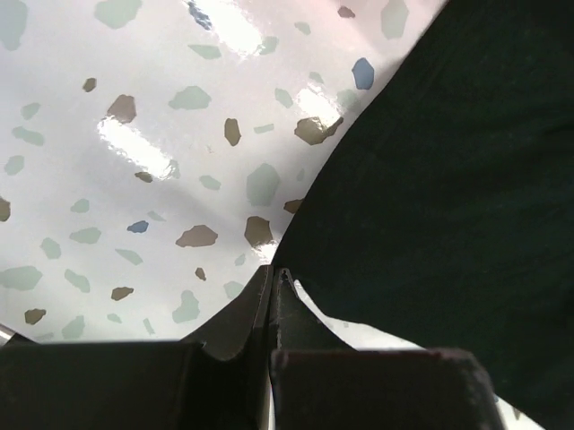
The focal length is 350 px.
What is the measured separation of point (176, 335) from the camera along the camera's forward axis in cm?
20.7

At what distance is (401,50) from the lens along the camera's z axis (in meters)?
0.18

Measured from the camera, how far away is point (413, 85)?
187 millimetres

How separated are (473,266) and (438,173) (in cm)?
6.9

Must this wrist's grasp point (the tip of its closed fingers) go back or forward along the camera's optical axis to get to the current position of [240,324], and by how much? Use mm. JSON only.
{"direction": "back", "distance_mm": 62}

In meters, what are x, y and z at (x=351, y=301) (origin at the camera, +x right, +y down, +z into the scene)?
(0.036, 0.051, 0.215)

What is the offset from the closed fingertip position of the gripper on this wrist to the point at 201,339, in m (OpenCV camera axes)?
(-0.011, 0.002, -0.074)

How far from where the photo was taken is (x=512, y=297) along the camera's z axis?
236mm

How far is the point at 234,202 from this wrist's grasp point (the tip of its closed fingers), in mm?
59

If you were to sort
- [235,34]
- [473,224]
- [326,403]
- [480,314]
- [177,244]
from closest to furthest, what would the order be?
[326,403]
[235,34]
[177,244]
[473,224]
[480,314]

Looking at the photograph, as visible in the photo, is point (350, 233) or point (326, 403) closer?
point (326, 403)

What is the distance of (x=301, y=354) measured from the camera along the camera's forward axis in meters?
0.03

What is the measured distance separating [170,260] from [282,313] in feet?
0.40

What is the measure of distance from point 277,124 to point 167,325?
0.13 metres

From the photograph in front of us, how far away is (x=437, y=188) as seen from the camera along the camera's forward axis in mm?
203

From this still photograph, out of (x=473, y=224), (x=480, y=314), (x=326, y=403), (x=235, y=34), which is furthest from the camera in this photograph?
(x=480, y=314)

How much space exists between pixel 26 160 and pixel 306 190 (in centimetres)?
14.2

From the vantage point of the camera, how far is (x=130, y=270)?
19.3 centimetres

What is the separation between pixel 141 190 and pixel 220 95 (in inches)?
2.52

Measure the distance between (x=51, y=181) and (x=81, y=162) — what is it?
0.059ft

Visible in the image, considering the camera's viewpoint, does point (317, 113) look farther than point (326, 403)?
Yes

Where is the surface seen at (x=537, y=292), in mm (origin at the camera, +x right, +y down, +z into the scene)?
(168, 51, 237)

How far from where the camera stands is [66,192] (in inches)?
6.97

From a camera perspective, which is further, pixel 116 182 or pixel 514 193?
pixel 514 193

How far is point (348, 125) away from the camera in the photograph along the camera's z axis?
0.19 metres

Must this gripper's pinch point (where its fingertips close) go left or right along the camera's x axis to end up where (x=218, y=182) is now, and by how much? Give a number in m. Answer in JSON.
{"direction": "left", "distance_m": 0.032}

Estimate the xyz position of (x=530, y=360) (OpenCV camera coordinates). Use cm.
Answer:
(17.3, 10.4, 25.1)
